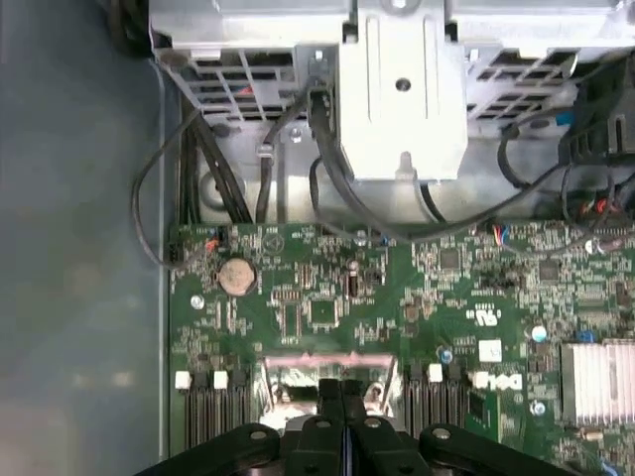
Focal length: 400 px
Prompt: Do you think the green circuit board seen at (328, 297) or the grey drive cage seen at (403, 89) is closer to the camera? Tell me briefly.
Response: It's the grey drive cage.

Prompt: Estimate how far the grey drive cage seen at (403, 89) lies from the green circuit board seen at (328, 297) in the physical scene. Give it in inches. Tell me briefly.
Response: About 4.8 in.

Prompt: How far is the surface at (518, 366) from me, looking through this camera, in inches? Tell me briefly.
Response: The camera is 8.9 in from the surface at (518, 366).

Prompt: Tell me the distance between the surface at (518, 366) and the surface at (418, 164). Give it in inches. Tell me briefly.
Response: About 5.9 in apart.

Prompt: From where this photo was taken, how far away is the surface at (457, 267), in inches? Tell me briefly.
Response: I'd say 9.0 in.

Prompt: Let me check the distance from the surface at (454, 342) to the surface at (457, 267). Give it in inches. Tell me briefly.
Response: ~1.7 in

